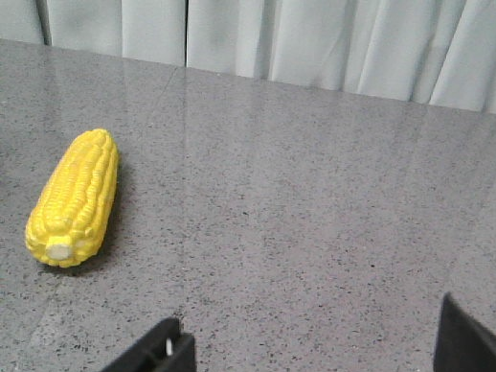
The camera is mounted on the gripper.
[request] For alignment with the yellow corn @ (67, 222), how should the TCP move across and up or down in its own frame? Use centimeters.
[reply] 16.3 to the left, then 4.4 down
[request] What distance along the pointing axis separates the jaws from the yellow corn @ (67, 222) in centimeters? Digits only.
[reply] 20.0
